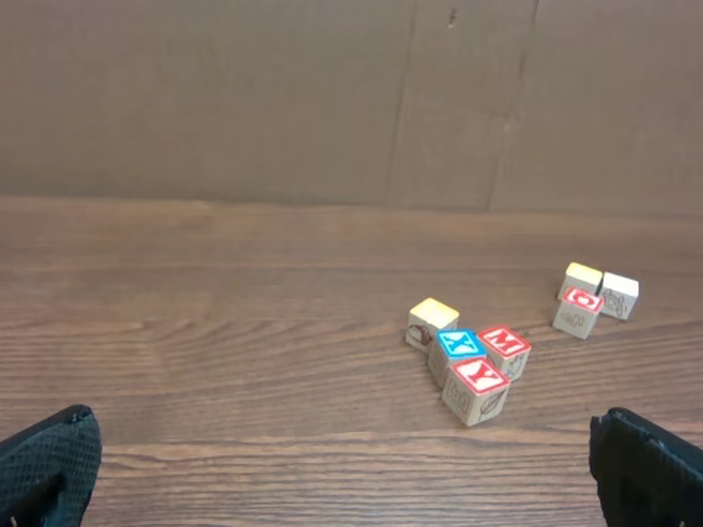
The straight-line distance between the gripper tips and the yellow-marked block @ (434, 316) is 11 in.
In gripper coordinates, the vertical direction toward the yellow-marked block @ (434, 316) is down.
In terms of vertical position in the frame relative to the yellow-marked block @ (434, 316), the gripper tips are further down.
